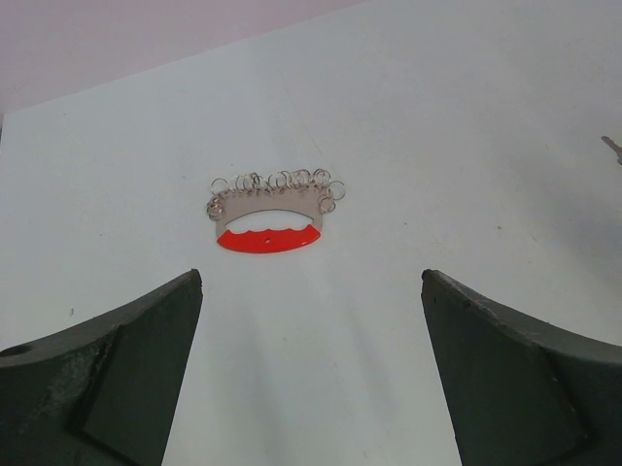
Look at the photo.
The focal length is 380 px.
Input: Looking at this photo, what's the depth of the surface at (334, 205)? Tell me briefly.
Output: The camera is 17.4 in from the surface at (334, 205).
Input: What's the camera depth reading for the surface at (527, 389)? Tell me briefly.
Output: It's about 3.0 in away.
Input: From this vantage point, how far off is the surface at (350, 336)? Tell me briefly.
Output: About 14.6 in.
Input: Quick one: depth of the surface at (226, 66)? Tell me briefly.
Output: Its depth is about 22.9 in.
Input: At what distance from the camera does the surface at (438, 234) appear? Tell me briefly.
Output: Its depth is about 16.2 in.
